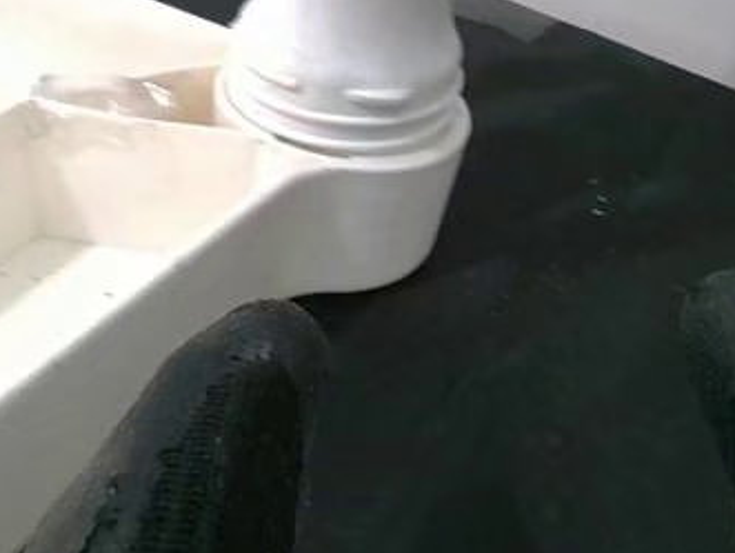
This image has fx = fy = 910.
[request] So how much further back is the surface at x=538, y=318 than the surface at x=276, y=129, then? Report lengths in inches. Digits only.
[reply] 1.8
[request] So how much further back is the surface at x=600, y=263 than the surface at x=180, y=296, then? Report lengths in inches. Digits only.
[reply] 3.4
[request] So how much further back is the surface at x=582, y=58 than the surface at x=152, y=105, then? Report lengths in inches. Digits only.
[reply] 6.5
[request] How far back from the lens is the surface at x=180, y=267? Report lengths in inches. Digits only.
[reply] 7.0
